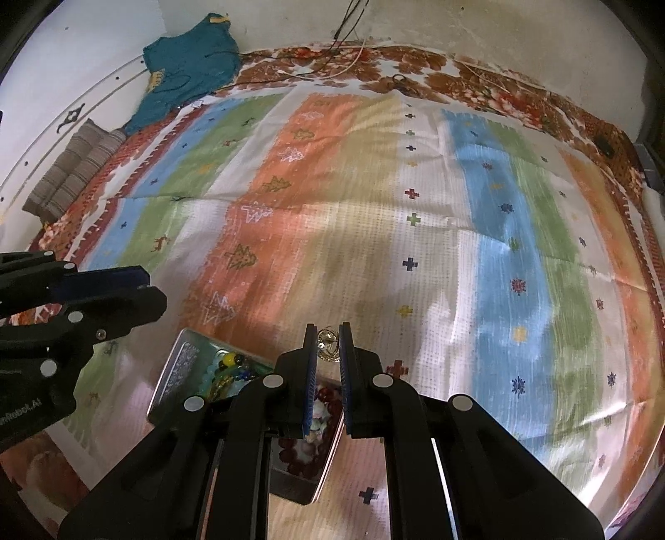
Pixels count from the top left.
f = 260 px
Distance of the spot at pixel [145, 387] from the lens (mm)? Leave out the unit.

196

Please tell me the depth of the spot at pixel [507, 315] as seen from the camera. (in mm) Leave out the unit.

226

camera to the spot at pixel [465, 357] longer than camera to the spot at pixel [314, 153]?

No

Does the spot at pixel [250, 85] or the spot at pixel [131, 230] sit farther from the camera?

spot at pixel [250, 85]

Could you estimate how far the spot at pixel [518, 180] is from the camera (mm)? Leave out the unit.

333

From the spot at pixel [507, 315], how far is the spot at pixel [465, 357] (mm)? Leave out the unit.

72

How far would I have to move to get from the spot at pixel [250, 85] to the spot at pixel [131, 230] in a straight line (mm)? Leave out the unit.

562

